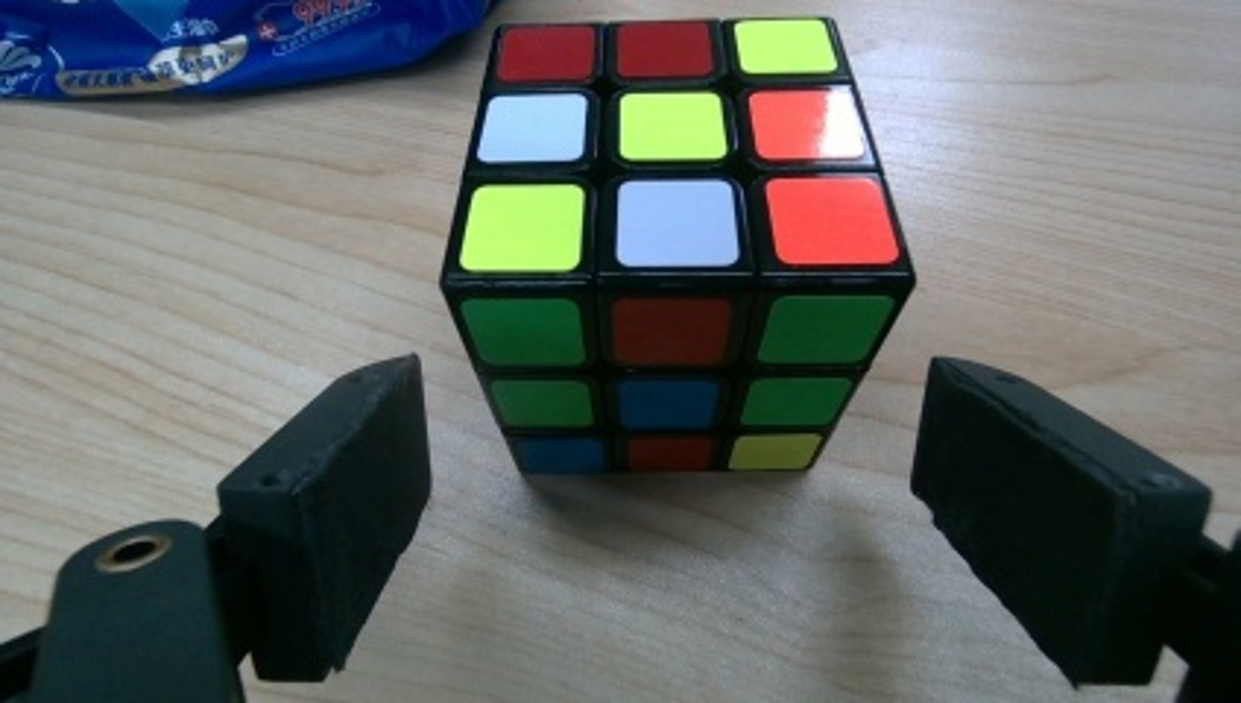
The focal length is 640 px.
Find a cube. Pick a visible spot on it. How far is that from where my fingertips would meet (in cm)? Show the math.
Where the fingertips would meet: pixel (669, 388), depth ~ 11.2 cm
Cube: pixel (674, 250), depth ~ 7.6 cm
Ahead = object depth - fingertip depth = 7.6 - 11.2 = -3.6 cm
Right of the fingertips ~ -0.2 cm
Down from the fingertips ~ -1.9 cm
Total distance = sqrt(ahead**2 + right**2 + down**2) = sqrt((-3.6)**2 + (-0.2)**2 + (-1.9)**2) = 4.1 cm
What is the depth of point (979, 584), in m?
0.108
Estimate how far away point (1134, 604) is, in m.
0.060
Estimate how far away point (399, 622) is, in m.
0.108
